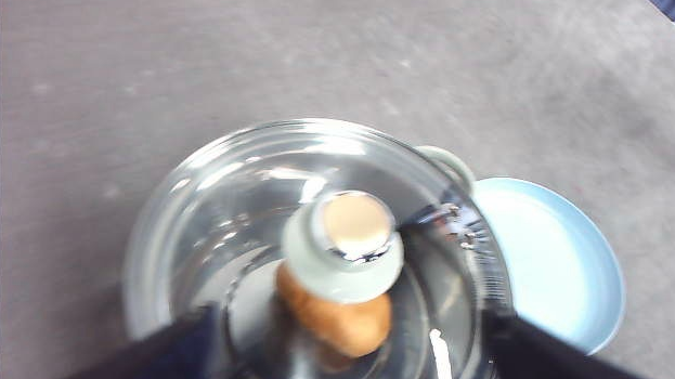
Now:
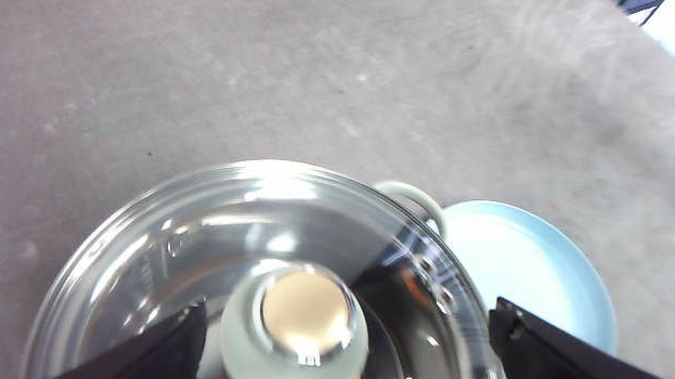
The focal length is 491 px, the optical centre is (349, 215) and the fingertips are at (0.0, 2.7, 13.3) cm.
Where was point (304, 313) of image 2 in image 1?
[354, 224]
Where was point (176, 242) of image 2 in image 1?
[244, 183]
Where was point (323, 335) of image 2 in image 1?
[368, 241]
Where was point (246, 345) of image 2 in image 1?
[305, 250]
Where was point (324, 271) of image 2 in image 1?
[372, 196]
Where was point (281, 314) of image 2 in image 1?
[335, 222]
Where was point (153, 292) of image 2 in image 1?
[222, 224]
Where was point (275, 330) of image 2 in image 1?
[331, 233]
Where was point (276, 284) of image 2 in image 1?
[334, 198]
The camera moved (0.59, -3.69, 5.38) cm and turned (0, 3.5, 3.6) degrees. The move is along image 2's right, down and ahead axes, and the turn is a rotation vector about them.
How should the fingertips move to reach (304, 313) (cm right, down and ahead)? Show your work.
Match in image 1: (354, 224)
Lens distortion: small
With the camera's turn undone = (354, 224) rotated by (0, -3.5, -3.6) degrees = (325, 225)
Disparity in y = 225 - 313 = -88 px
Pixels from centre = 225 - 215 = 10 px
Depth = (focal length × move down - pixels from centre × move ahead) / disparity = (491 × (-3.69) - 10 × 5.38) / (-88) = (-1811.79 - 53.8) / (-88) = -1865.59 / (-88) = 21.2 cm
Right of the camera = (x - centre x) × depth / focal length = (304 - 349) × 21.2 / 491 = -1.9 cm
Down from the camera = (y - centre y) × depth / focal length = (313 - 215) × 21.2 / 491 = 4.2 cm
Offset = (right, down, depth) - fingertips = (-1.9, 4.2, 21.2) - (0.0, 2.7, 13.3) = (-1.9, 1.5, 7.9) cm
If I closed now, would that point be between the fingertips? no
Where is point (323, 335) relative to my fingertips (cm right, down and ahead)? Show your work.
Match in image 1: (368, 241)
Lens distortion: small
With the camera's turn undone = (368, 241) rotated by (0, -3.5, -3.6) degrees = (340, 241)
Disparity in y = 241 - 335 = -94 px
Pixels from centre = 241 - 215 = 26 px
Depth = (focal length × move down - pixels from centre × move ahead) / disparity = (491 × (-3.69) - 26 × 5.38) / (-94) = (-1811.79 - 139.88) / (-94) = -1951.67 / (-94) = 20.8 cm
Right of the camera = (x - centre x) × depth / focal length = (323 - 349) × 20.8 / 491 = -1.1 cm
Down from the camera = (y - centre y) × depth / focal length = (335 - 215) × 20.8 / 491 = 5.1 cm
Offset = (right, down, depth) - fingertips = (-1.1, 5.1, 20.8) - (0.0, 2.7, 13.3) = (-1.1, 2.4, 7.5) cm
If I closed now, would that point be between the fingertips? no
